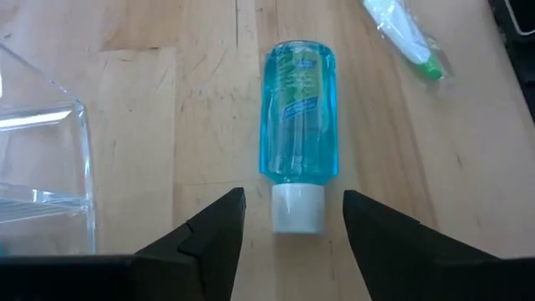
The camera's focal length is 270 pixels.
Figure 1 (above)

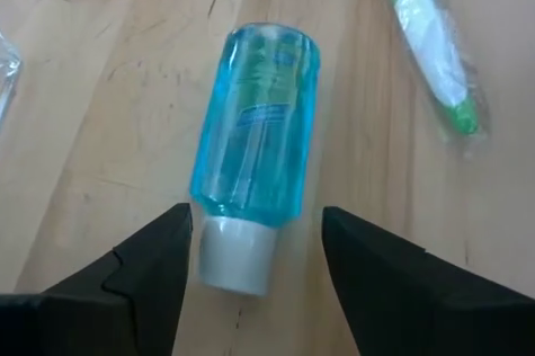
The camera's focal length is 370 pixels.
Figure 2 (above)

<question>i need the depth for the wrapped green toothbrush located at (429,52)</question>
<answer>I'd estimate 0.135 m.</answer>
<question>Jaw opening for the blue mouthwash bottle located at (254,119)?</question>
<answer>0.035 m wide.</answer>
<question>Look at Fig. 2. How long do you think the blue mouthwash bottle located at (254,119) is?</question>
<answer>I'd put the blue mouthwash bottle located at (254,119) at 0.088 m.</answer>
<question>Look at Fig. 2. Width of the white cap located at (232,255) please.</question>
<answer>0.023 m wide.</answer>
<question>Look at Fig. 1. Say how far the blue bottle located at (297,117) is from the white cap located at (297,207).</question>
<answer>I'd say 0.039 m.</answer>
